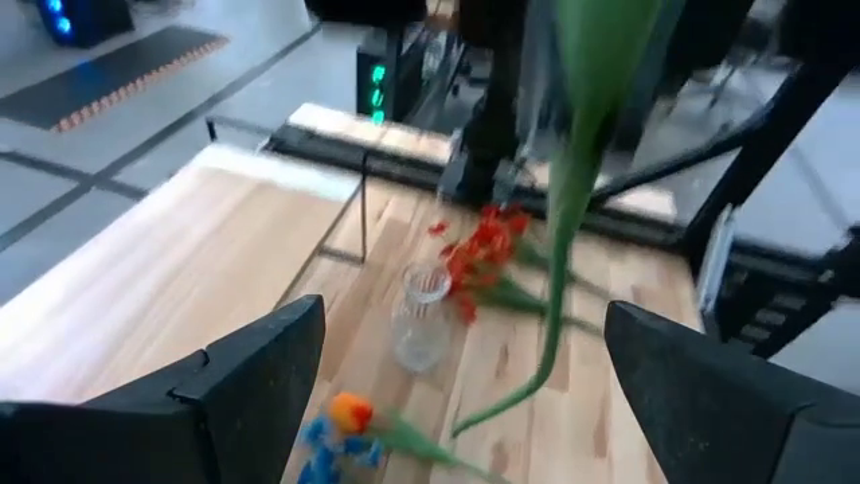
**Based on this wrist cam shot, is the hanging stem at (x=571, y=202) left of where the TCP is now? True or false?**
false

